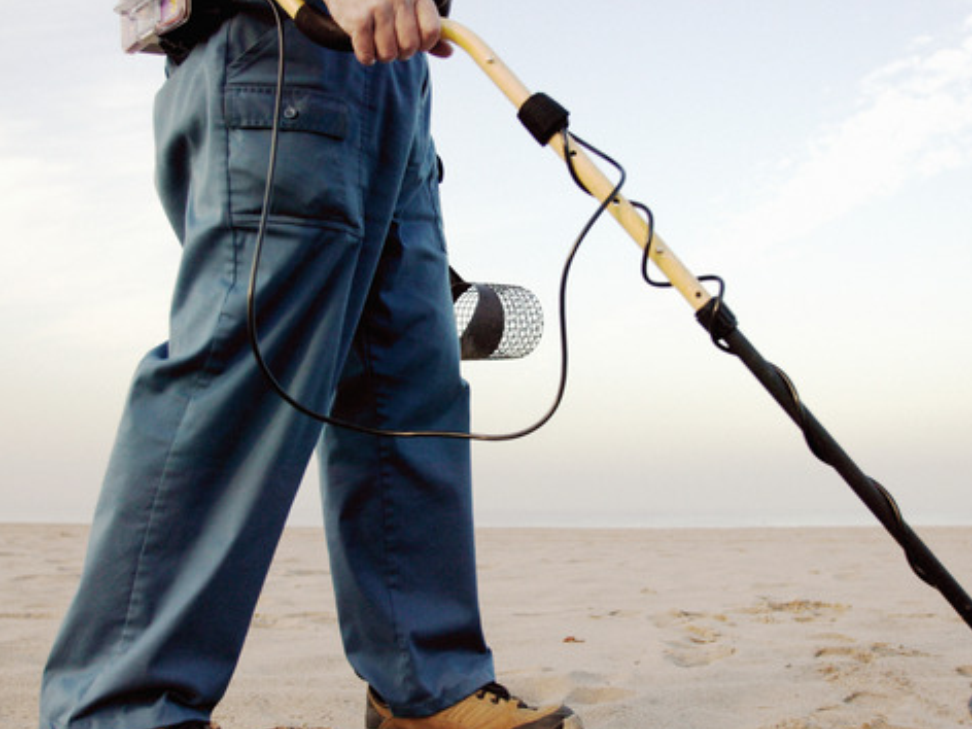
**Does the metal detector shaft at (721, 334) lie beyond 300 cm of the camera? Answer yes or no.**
No.

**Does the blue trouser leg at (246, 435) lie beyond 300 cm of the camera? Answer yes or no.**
No.

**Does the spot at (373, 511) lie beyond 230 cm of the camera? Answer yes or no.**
No.

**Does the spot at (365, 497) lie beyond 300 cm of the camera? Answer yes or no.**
No.

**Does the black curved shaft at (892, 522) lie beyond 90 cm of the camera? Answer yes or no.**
Yes.

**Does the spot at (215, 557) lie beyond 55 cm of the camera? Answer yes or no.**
Yes.

